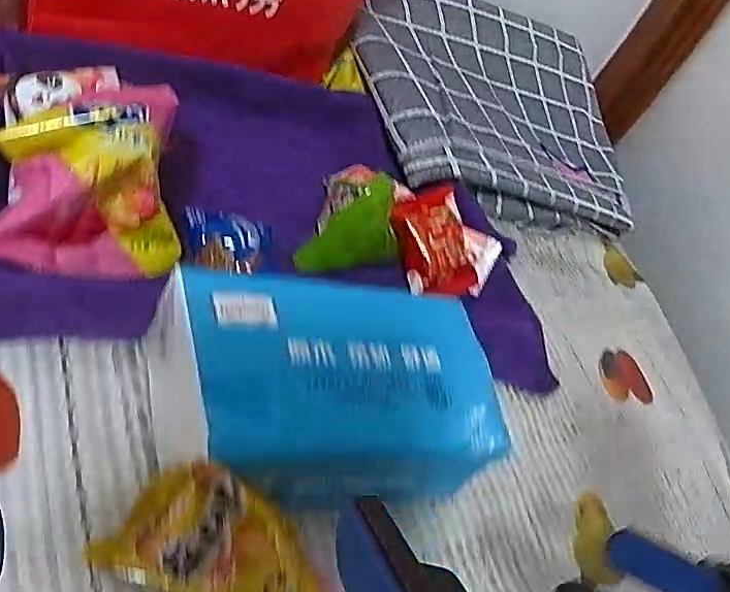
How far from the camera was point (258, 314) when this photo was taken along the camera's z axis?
9.80 inches

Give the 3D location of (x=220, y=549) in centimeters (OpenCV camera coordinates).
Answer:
(-4.5, 8.4, 19.4)

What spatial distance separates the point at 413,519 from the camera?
30.1 cm

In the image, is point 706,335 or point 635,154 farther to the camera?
point 635,154

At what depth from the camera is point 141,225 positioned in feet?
0.94

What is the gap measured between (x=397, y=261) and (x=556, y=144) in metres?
0.31

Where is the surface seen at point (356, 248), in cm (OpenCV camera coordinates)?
(-0.4, -2.7, 36.3)

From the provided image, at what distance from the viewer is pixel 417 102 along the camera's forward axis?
463 millimetres

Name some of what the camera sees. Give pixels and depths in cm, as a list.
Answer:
- purple fleece cloth (262,121): 44.0 cm
- grey checked folded cloth (492,92): 57.1 cm
- bright blue rectangular soft pack (335,389): 24.5 cm
- red packet (438,245): 38.9 cm
- small dark blue packet (228,240): 32.7 cm
- green packet (350,225): 35.4 cm

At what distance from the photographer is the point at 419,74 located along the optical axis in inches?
19.49

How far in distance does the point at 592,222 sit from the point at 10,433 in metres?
0.55

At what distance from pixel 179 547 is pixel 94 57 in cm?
31.2

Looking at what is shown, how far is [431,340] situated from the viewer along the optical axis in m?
0.29

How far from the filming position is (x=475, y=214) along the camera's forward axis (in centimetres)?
44.5

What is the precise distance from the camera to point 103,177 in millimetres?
254

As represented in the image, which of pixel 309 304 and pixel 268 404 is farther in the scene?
pixel 309 304

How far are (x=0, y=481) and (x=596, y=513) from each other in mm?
348
